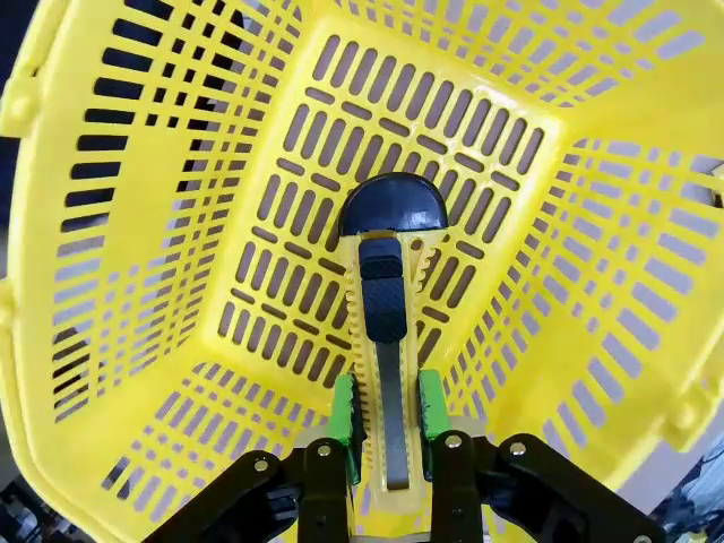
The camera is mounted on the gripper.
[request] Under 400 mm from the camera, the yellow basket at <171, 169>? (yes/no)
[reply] yes
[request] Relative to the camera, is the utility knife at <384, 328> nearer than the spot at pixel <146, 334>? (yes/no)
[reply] yes
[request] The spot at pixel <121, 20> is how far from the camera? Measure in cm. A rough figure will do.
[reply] 11 cm
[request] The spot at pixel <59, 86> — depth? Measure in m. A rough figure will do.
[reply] 0.10 m
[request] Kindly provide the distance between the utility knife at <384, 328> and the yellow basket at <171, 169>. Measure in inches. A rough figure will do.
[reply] 6 in
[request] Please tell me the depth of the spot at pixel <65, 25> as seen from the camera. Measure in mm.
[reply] 93 mm
